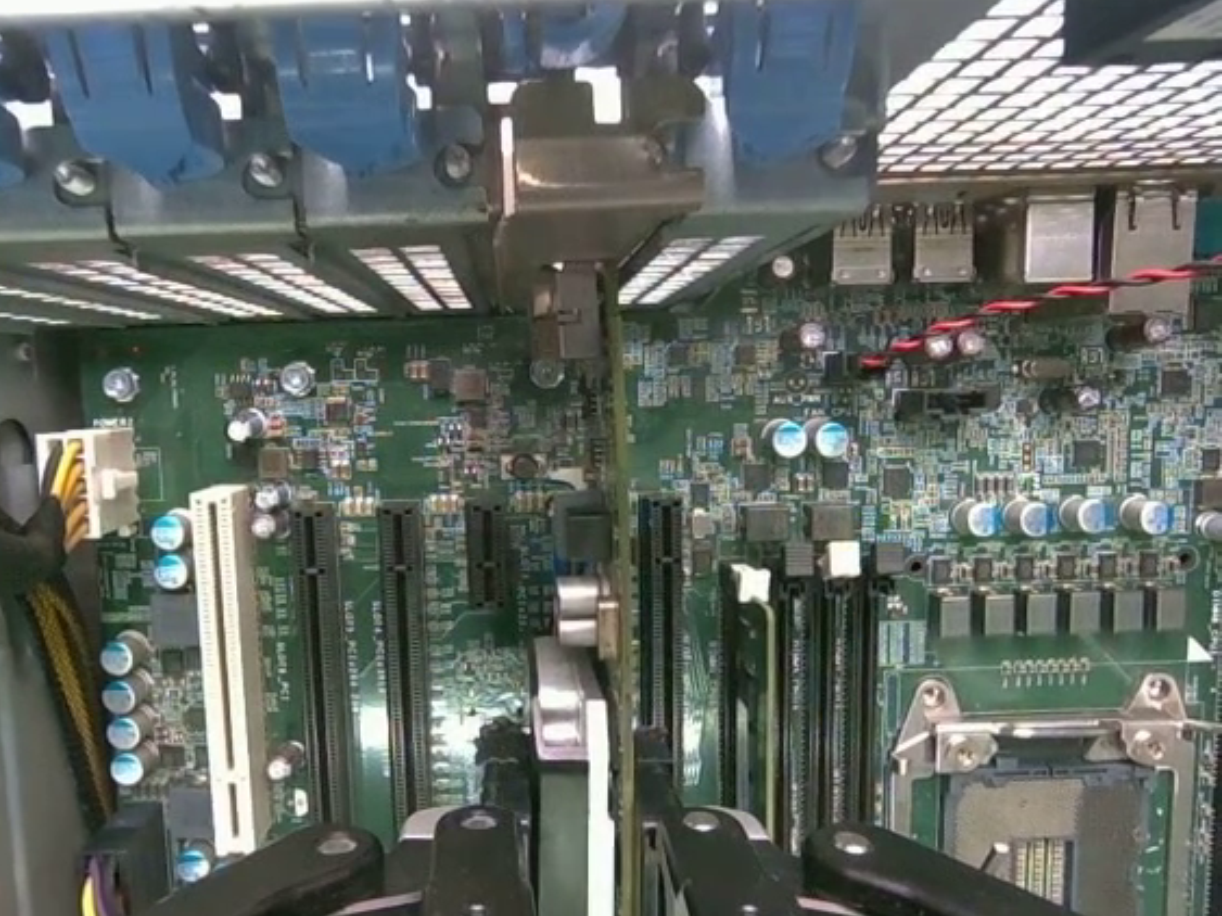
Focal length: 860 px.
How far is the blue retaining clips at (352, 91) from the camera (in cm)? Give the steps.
Physical size ~ 1.2 cm
Endpoints: (284, 101), (408, 84)
Apparent size = sqrt((408 - 284)**2 + (101 - 84)**2) = 125 px
Distance from the camera = focal length * physical size / apparent size = 860 * 1.2 / 125 = 8.3 cm
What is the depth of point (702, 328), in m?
0.201
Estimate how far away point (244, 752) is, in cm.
19.8
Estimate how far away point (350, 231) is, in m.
0.096
